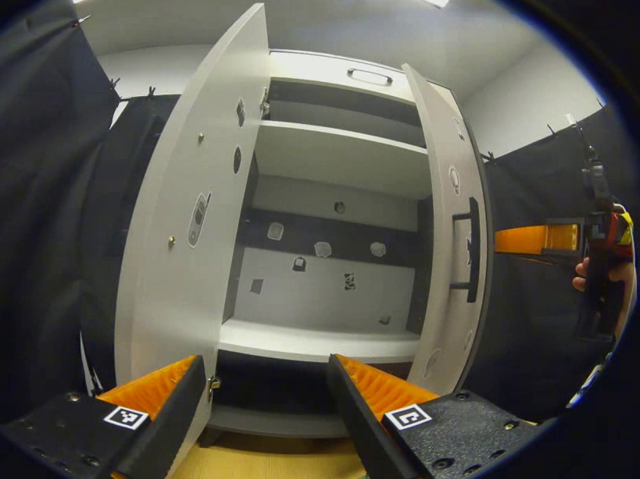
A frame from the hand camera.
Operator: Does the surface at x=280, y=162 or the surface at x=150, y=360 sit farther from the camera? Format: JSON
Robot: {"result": "surface at x=280, y=162"}
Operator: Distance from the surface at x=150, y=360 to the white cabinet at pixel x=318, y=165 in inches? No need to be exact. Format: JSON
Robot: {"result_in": 23}
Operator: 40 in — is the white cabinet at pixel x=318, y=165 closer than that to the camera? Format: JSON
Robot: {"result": true}
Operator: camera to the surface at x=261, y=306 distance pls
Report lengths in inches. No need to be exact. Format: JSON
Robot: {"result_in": 24}
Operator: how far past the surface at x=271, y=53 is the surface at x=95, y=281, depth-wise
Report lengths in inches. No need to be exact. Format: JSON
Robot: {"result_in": 4}
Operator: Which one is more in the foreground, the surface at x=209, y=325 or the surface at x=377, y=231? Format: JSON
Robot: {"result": "surface at x=209, y=325"}
